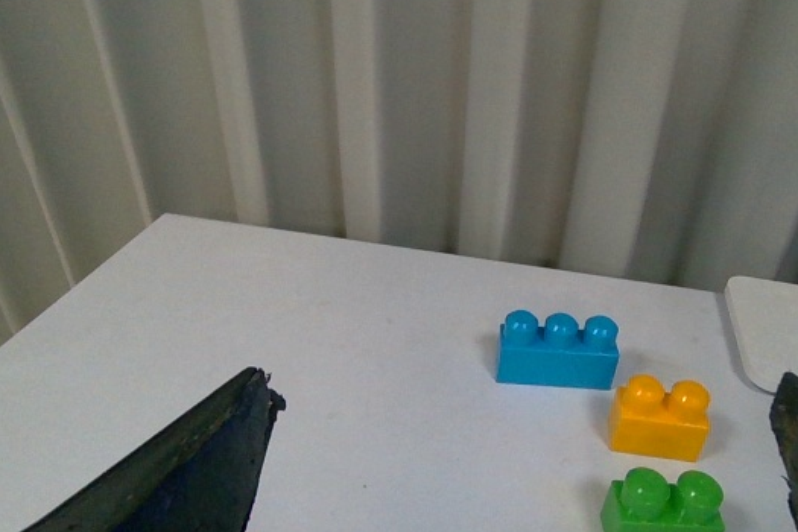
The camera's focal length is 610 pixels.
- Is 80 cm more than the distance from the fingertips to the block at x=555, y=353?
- yes
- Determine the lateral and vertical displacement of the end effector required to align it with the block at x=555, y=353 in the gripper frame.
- right 6.8 cm / down 23.0 cm
